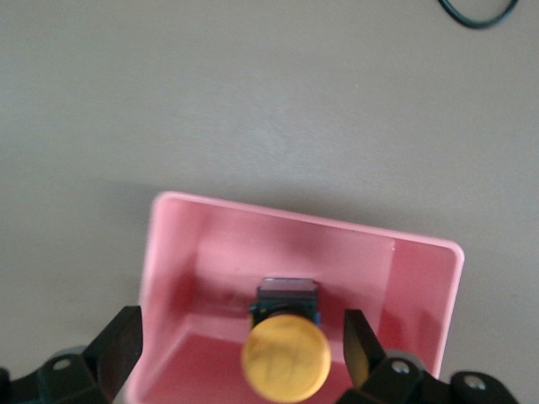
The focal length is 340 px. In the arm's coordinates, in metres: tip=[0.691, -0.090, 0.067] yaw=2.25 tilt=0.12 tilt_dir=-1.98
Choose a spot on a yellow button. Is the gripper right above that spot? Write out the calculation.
Yellow button: pixel (286, 358)
Going straight down, the gripper lands at: (254, 289)
Offset right in the image ≈ 0.018 m
Offset up in the image ≈ -0.012 m
Image right, in the arm's axes = (cos(yaw), sin(yaw)) = (cos(2.25), sin(2.25)) = (-0.628, 0.778)
Image up, in the arm's axes = (-sin(yaw), cos(yaw)) = (-0.778, -0.628)
Move = offset right × image right + offset up × image up = 0.018 × (-0.628, 0.778) + (-0.012) × (-0.778, -0.628) = (-0.002, 0.022) m
Goal = tip + move = (0.691, -0.090) + (-0.002, 0.022) = (0.689, -0.068) m
Distance to move = √((-0.002)² + 0.022²) = 0.022 m
Lined up (within 0.02 m)? 0.022 ≥ 0.02, so no
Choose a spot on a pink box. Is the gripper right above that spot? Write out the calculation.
Pink box: pixel (416, 270)
Going straight down, the gripper lands at: (254, 289)
Offset right in the image ≈ 0.093 m
Offset up in the image ≈ 0.013 m
Image right, in the arm's axes = (cos(yaw), sin(yaw)) = (cos(2.25), sin(2.25)) = (-0.628, 0.778)
Image up, in the arm's axes = (-sin(yaw), cos(yaw)) = (-0.778, -0.628)
Move = offset right × image right + offset up × image up = 0.093 × (-0.628, 0.778) + 0.013 × (-0.778, -0.628) = (-0.069, 0.064) m
Goal = tip + move = (0.691, -0.090) + (-0.069, 0.064) = (0.622, -0.026) m
Distance to move = √((-0.069)² + 0.064²) = 0.094 m
Lined up (within 0.02 m)? 0.094 ≥ 0.02, so no
